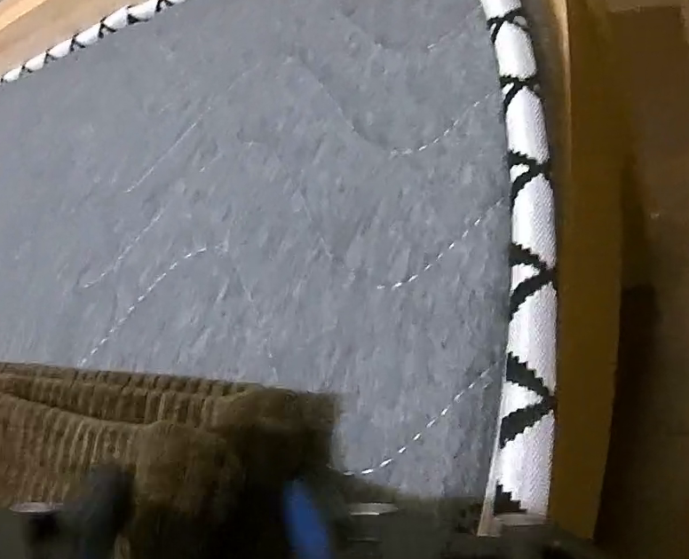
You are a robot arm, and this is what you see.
Prompt: The spot at [451, 488] is how far from the camera?
Response: 136 millimetres

Prompt: How far is the spot at [71, 273] from where the picture was taken?
Response: 257 millimetres

Prompt: What distance separates the spot at [352, 259] from the camera?
Response: 183 millimetres

